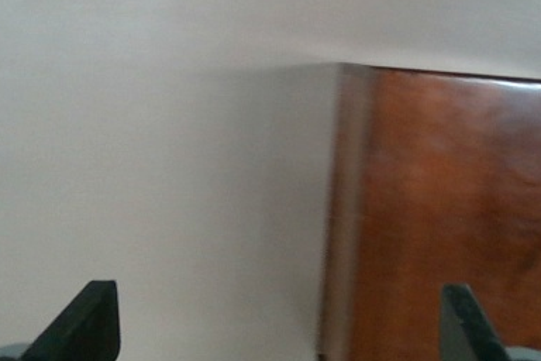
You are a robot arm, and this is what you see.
Prompt: What's the lateral misalignment of the box at (505, 241) relative to the jaws? (in m) Answer in a sentence.
Response: The side offset from the fingertips to the box at (505, 241) works out to 0.158 m right.

Prompt: What's the camera depth reading for the box at (505, 241)? (in m) Answer in a sentence.
Response: The camera sees the box at (505, 241) at a depth of 0.421 m.

